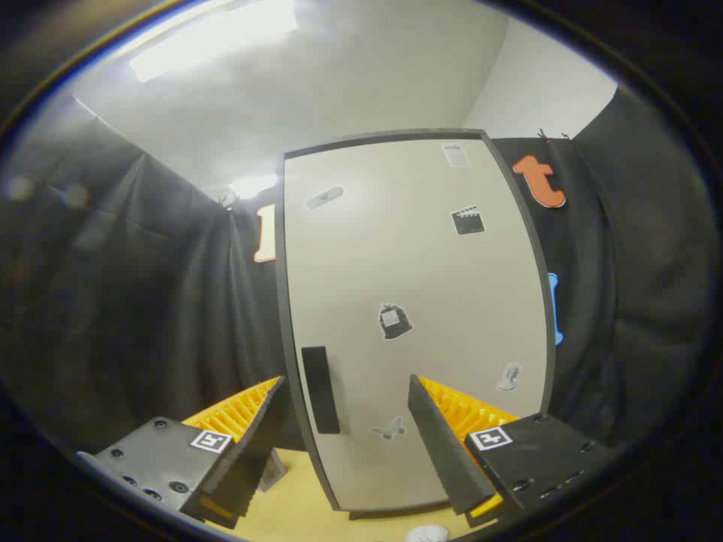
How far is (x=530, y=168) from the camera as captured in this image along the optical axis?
0.762 m

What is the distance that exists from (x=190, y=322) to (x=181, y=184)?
638mm

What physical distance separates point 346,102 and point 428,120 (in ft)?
2.370

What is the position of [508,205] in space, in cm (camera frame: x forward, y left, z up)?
(30.8, -21.8, 11.4)

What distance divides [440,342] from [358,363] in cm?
10.4

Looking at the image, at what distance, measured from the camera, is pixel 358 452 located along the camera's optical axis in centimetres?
24.8

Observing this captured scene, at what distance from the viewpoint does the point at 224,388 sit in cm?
72.4

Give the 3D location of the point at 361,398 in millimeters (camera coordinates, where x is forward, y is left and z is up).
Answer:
(270, -2, -182)

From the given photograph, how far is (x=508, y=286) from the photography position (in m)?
0.282

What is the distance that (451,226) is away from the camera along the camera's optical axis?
1.018 ft

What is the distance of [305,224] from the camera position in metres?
0.337

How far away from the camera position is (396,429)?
10.00 inches

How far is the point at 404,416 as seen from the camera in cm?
25.8

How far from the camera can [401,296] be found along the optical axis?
0.297 meters

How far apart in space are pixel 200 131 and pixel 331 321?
224.6 centimetres

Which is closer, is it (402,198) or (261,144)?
(402,198)

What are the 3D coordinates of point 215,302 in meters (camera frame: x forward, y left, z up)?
(0.867, 0.587, -0.143)

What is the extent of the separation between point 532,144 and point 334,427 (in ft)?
4.405

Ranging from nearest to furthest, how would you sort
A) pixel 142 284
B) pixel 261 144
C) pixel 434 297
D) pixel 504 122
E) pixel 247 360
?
1. pixel 434 297
2. pixel 142 284
3. pixel 247 360
4. pixel 504 122
5. pixel 261 144

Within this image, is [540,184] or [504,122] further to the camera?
[504,122]

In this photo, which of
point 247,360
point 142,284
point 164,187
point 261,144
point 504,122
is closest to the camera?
point 142,284

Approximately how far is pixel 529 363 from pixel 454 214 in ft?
0.843

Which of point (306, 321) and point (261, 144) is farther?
point (261, 144)
